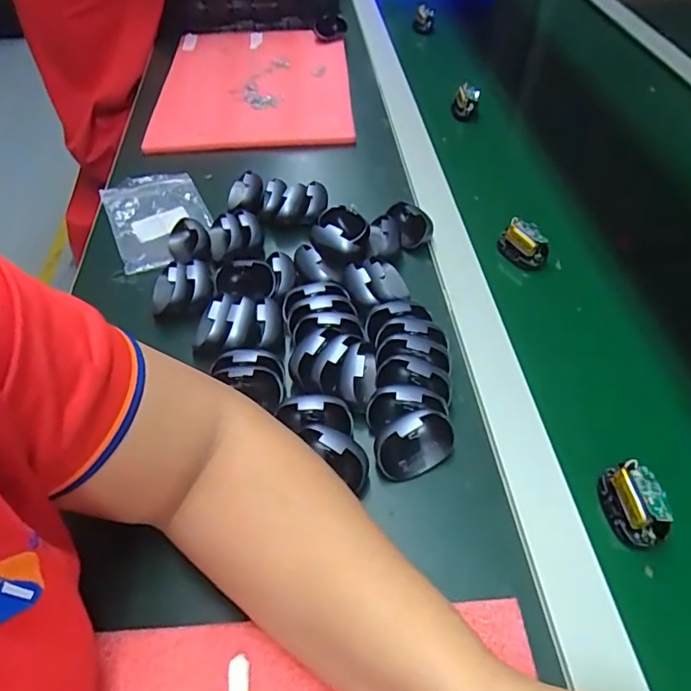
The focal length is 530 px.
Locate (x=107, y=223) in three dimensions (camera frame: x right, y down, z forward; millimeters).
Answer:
(-254, -130, 561)

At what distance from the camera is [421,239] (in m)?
0.520

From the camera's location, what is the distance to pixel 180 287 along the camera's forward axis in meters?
0.467

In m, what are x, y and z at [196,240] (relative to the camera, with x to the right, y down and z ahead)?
(-0.148, -0.104, 0.521)

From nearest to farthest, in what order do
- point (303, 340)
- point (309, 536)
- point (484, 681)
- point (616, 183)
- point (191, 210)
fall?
point (484, 681)
point (309, 536)
point (303, 340)
point (191, 210)
point (616, 183)

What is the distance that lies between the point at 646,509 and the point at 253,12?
987 mm

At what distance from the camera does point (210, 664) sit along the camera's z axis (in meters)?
0.291

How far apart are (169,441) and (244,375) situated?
0.113m

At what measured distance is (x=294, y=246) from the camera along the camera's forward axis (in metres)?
0.556

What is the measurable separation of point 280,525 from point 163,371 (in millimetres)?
117

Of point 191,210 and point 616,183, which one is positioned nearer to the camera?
point 191,210

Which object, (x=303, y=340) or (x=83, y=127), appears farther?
(x=83, y=127)

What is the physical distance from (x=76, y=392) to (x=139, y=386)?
40 mm

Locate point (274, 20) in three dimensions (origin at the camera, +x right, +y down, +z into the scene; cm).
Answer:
(-12.5, -56.9, 92.4)

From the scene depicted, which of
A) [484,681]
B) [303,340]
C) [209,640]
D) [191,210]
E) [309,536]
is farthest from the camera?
[191,210]

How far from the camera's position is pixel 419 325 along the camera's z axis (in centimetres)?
42.2

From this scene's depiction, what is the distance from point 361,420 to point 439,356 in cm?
7.9

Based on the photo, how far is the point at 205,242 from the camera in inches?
20.67

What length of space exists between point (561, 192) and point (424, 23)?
1.271 feet

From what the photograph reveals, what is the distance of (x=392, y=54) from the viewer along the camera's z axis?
868 mm

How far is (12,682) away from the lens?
201 mm

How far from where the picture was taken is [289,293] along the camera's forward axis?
459mm
